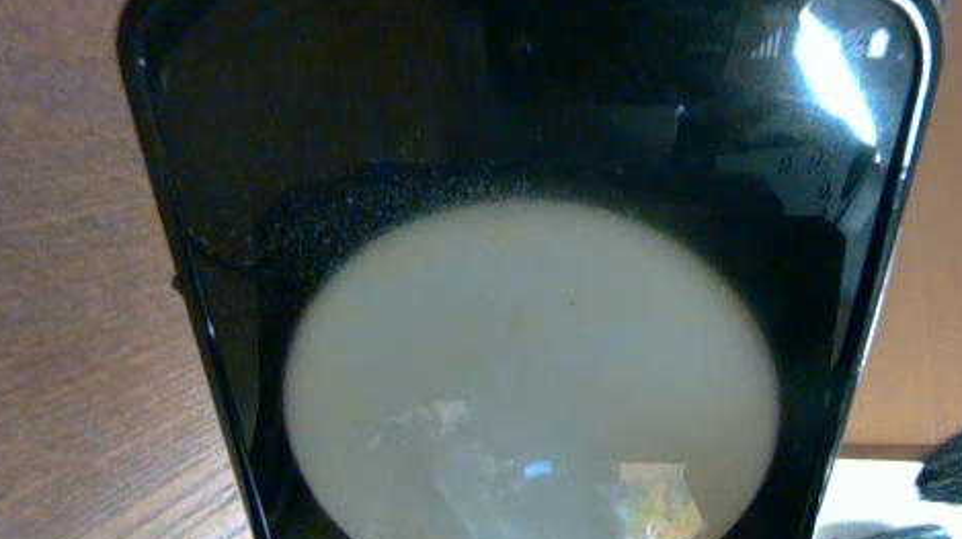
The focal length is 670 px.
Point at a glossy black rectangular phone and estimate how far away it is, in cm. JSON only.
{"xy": [700, 115], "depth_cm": 6.3}
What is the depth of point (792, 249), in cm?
6.7
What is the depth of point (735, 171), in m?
0.065
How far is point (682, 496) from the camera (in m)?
0.082
